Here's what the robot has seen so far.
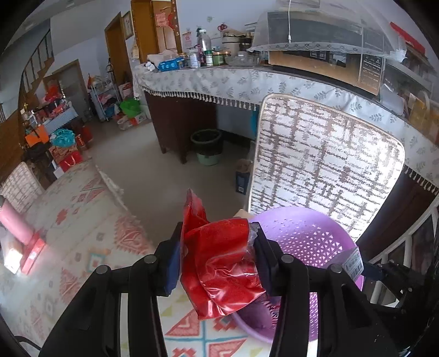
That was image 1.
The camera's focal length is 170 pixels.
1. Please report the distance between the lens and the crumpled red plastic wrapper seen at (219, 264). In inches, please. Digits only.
3.6
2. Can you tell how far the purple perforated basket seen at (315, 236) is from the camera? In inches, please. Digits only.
10.4
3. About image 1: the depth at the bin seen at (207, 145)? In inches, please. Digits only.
53.2
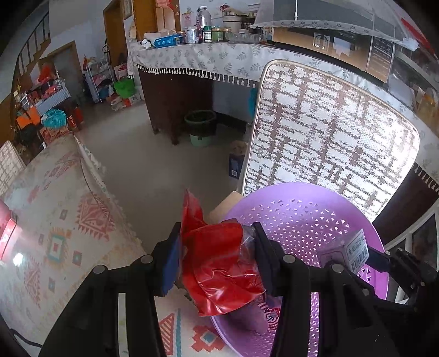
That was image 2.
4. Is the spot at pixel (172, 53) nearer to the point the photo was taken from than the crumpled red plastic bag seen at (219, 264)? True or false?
false
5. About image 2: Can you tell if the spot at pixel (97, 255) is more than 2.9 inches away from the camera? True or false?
true
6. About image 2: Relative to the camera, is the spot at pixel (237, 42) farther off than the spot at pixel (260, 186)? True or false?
true
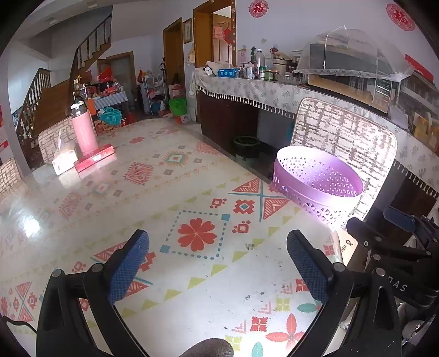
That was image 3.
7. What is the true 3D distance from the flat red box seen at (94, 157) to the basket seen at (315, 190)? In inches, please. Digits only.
21.4
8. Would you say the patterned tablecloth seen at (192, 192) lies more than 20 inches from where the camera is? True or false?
false
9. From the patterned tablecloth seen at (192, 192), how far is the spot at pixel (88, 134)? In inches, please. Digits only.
16.8
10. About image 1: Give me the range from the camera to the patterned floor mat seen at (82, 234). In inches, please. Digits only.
10.2
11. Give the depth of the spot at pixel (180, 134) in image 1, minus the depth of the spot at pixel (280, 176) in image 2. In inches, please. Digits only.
39.4
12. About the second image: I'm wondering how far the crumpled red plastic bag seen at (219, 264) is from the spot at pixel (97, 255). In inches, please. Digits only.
6.2
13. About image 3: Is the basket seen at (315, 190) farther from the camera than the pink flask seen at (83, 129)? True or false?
false
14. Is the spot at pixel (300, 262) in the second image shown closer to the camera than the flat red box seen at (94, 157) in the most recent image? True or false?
true
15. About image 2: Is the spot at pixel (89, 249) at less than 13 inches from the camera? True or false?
true
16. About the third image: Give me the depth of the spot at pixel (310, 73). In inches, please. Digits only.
28.2
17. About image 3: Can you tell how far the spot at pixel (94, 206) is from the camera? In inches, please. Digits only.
10.3
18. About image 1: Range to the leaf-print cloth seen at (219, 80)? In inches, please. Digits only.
29.7
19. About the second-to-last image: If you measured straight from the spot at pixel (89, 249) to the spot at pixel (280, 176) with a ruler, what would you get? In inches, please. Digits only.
17.0
